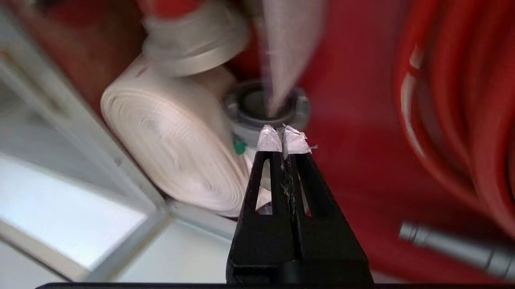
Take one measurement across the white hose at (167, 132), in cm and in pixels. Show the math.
True size: about 17.0 cm
Opposite edges: (104, 118), (232, 147)
Size in pixels = sqrt((232 - 104)^2 + (147 - 118)^2) = 131 px
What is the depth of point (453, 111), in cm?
20.8
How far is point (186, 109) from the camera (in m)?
0.285
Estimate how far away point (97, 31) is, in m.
0.325
